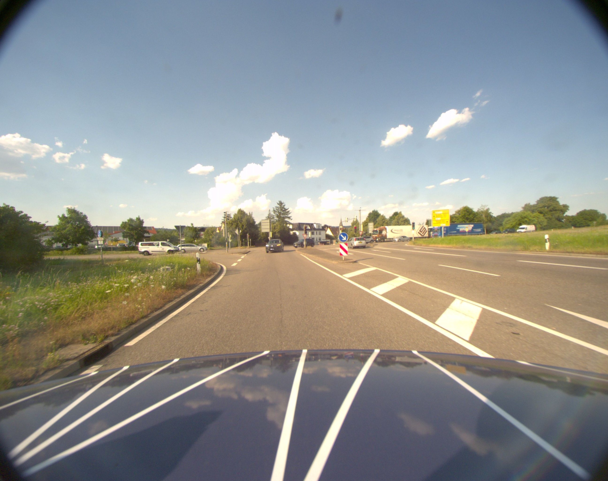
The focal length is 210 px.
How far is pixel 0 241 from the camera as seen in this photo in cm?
1025

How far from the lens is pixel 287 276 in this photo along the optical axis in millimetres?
9616

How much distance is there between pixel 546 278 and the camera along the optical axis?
23.0 ft

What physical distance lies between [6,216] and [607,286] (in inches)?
972

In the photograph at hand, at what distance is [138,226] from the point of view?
51515 millimetres

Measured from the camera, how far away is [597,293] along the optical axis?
5.25 meters

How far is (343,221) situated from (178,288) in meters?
46.8

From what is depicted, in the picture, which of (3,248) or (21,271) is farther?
(21,271)

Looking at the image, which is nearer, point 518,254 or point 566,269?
point 566,269

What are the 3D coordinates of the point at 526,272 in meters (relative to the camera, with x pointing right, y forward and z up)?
(8.57, 8.27, -1.13)

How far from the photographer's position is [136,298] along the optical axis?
4935 millimetres

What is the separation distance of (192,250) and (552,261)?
39.8 m

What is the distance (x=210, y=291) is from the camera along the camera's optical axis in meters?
7.49

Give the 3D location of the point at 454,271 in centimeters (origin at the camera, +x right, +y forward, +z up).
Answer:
(621, 886, -119)

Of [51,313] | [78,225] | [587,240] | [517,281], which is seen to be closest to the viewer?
[51,313]

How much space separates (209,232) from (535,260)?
2333 inches

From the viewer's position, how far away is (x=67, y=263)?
2078 cm

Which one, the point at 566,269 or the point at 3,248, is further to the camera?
the point at 3,248

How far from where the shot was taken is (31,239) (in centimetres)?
1293

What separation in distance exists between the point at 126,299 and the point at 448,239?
32104 mm

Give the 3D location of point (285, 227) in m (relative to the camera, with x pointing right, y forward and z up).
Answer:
(-7.30, 79.69, 5.69)

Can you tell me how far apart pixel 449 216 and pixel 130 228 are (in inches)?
2564

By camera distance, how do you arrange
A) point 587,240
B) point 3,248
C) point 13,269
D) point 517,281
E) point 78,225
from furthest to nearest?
point 78,225
point 587,240
point 13,269
point 3,248
point 517,281
